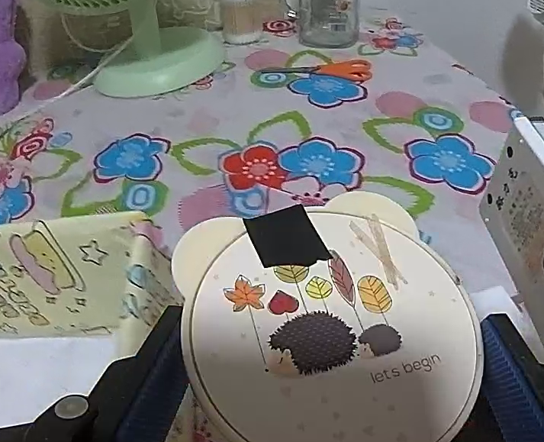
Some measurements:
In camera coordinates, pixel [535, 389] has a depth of 7.6 centimeters.
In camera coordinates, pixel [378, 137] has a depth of 41.3 centimeters.
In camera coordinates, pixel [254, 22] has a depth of 59.1 centimeters.
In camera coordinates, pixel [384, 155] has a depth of 39.3 centimeters.
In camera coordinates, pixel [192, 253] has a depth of 11.6 centimeters.
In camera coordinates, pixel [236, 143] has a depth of 42.5 centimeters.
